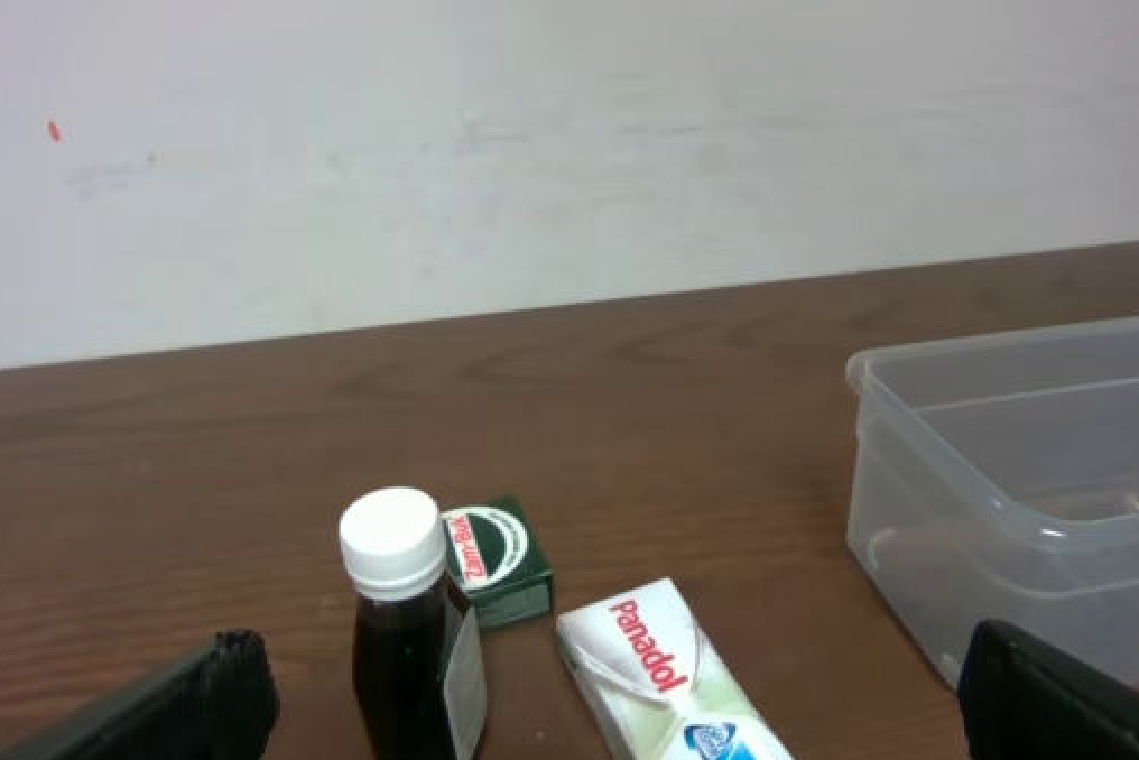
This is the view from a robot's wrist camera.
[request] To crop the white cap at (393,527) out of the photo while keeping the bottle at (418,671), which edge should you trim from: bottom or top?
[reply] Top
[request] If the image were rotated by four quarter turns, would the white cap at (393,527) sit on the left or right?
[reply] Left
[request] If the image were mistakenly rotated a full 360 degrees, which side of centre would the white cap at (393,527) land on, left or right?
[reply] Left
